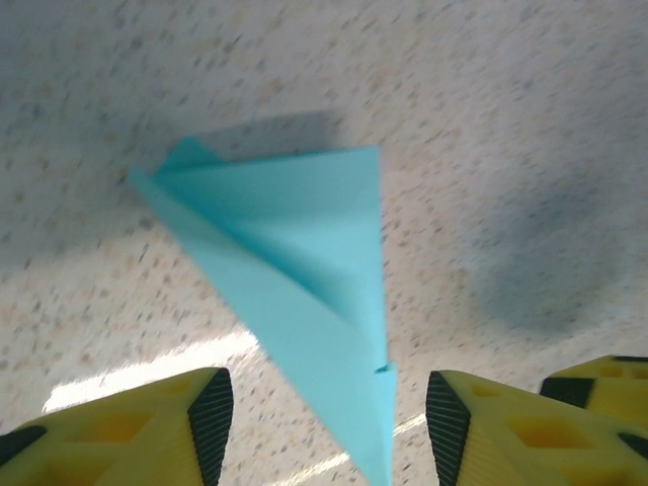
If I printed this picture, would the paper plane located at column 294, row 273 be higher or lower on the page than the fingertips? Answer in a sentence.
In the picture, the paper plane located at column 294, row 273 appears higher than the fingertips.
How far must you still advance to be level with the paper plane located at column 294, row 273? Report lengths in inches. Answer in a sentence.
Only counting the approach direction, the paper plane located at column 294, row 273 is forward of the fingertip plane by 2.6 in.
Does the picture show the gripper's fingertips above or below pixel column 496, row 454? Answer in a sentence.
In the picture, the gripper's fingertips are above pixel column 496, row 454.
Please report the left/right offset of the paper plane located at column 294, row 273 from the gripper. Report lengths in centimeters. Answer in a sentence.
The off-center distance of the paper plane located at column 294, row 273 from the gripper centerline is 1.4 cm left.
